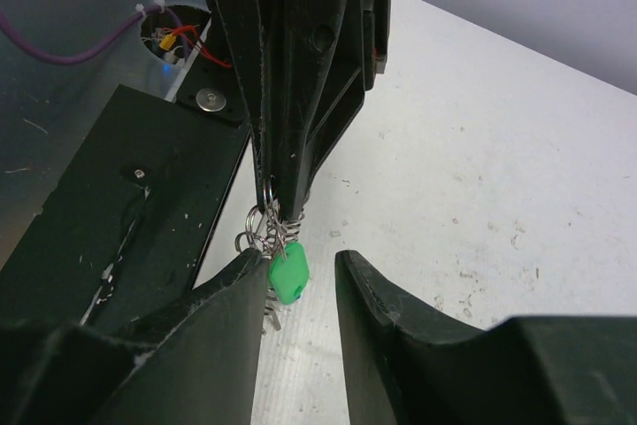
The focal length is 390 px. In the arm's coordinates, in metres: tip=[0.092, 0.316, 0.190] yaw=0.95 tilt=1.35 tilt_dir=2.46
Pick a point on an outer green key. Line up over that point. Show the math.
Outer green key: pixel (287, 272)
Where the gripper would land: (282, 282)
Offset right in the picture: about 0.002 m
Offset up in the picture: about 0.005 m
Picture right, in the arm's axes = (cos(yaw), sin(yaw)) = (cos(0.95), sin(0.95)) = (0.582, 0.813)
Picture up, in the arm's axes = (-sin(yaw), cos(yaw)) = (-0.813, 0.582)
Move = offset right * picture right + offset up * picture up = 0.002 * (0.582, 0.813) + 0.005 * (-0.813, 0.582) = (-0.003, 0.005) m
New position = tip + move = (0.092, 0.316) + (-0.003, 0.005) = (0.089, 0.321) m
Distance to move = sqrt((-0.003)^2 + 0.005^2) = 0.006 m
Lined up to begin with (within 0.02 m)? 0.006 < 0.02, so yes
